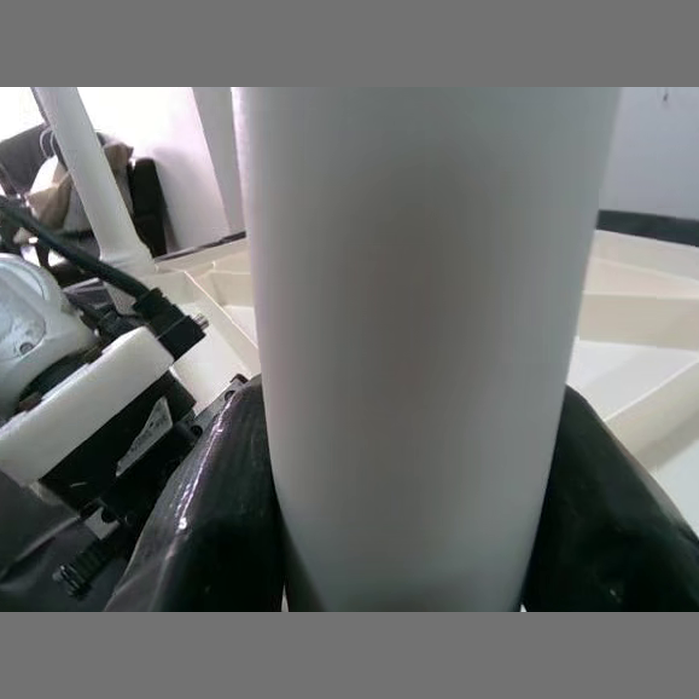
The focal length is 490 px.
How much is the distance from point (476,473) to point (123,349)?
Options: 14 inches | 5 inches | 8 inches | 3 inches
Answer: 5 inches
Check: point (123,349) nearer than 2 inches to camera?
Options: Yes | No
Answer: No
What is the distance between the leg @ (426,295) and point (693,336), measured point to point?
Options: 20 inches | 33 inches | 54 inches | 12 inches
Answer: 12 inches
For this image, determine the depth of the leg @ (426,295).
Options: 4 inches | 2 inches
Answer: 2 inches
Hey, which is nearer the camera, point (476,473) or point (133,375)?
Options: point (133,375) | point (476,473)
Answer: point (476,473)
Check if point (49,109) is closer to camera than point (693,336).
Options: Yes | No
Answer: No
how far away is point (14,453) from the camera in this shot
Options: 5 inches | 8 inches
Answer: 5 inches
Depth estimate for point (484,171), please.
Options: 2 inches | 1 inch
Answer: 2 inches
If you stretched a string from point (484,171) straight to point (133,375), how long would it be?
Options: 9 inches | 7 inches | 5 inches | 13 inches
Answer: 5 inches
